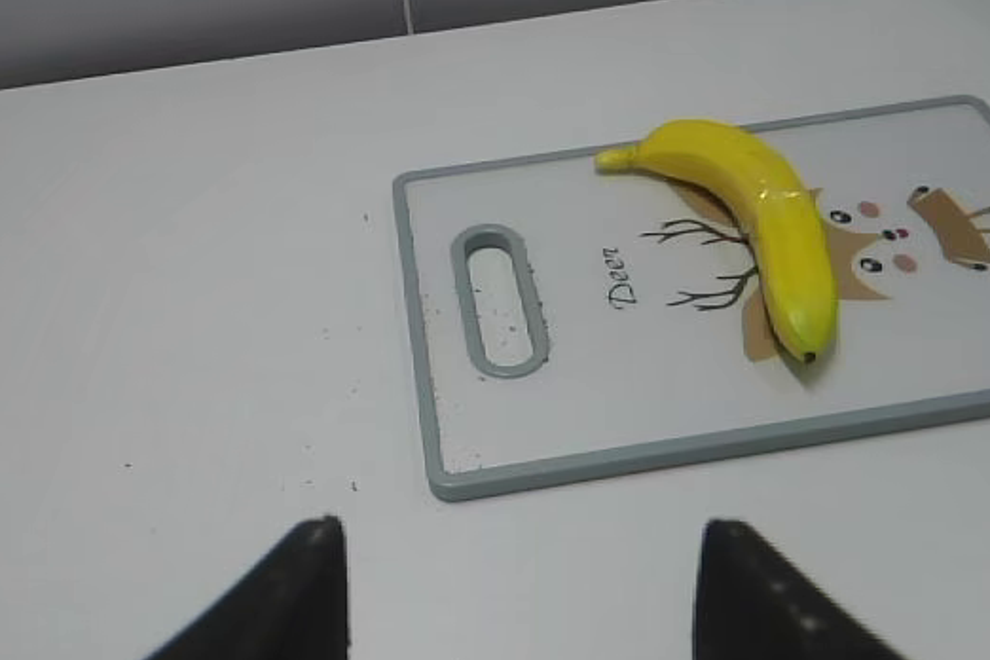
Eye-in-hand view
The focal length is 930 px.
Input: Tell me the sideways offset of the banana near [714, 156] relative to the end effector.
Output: right 11.2 centimeters
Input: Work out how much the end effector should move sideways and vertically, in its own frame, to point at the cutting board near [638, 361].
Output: right 6.3 centimeters, then down 9.8 centimeters
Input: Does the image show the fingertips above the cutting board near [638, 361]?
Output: no
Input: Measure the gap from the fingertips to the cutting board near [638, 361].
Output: 34.9 centimeters
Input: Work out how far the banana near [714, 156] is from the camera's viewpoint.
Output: 51.6 centimeters
